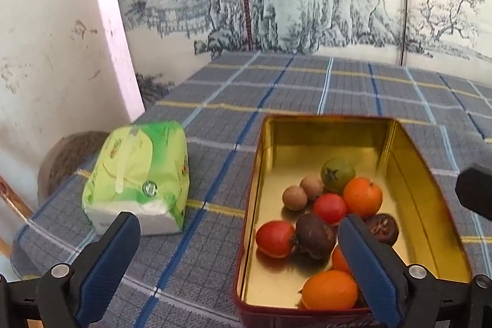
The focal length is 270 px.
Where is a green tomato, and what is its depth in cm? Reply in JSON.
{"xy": [337, 170], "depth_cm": 25.8}
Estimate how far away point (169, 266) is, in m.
0.216
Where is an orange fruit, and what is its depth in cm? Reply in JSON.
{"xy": [361, 194], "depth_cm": 22.5}
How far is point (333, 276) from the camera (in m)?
0.163
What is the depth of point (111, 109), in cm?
102.4
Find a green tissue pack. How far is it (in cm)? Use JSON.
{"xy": [139, 176], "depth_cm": 24.3}
